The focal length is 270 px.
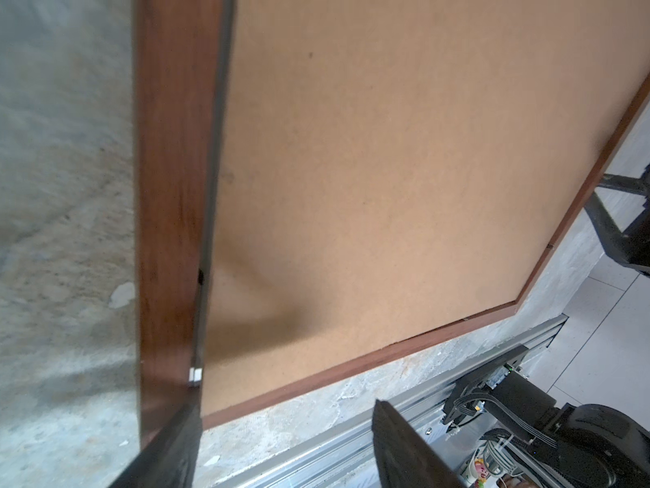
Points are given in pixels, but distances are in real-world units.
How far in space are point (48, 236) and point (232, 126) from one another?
5.2 cm

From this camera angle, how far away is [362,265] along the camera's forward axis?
0.377 ft

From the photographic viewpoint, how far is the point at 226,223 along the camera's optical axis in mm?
79

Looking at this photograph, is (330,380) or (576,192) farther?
(576,192)

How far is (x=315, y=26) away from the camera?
0.067 m

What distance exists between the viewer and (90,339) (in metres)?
0.072

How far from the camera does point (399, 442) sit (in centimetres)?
7.5

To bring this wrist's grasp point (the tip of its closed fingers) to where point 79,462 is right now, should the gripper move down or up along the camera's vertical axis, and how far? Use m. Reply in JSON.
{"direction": "down", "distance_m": 0.020}

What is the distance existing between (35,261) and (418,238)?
0.434 ft

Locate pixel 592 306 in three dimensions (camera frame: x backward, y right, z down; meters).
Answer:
(-0.580, 0.497, 0.112)

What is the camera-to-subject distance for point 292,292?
0.341 feet

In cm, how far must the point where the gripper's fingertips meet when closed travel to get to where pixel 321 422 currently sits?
11.2

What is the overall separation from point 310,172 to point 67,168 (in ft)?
0.201

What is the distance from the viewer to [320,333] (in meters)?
0.125

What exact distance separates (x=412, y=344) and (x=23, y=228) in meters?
0.201

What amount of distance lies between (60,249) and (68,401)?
5.1 centimetres

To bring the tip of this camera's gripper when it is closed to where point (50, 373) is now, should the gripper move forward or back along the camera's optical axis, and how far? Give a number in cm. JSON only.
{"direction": "back", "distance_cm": 2.1}

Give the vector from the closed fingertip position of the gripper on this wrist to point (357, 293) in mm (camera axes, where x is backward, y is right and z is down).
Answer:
(-32, 27, -34)

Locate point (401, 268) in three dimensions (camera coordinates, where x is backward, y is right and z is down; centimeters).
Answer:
(-13.2, 3.4, 1.1)

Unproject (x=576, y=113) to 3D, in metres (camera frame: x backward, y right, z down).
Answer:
(-0.169, 0.132, -0.065)

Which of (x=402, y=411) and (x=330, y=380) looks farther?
(x=402, y=411)

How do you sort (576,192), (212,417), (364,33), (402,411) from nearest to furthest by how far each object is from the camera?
(364,33)
(212,417)
(576,192)
(402,411)

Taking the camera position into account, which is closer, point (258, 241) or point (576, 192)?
point (258, 241)

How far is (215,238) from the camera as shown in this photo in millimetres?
79

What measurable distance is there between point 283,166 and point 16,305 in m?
0.078

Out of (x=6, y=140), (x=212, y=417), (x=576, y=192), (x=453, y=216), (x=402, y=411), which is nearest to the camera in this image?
(x=6, y=140)

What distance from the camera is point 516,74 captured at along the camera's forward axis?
0.120 metres
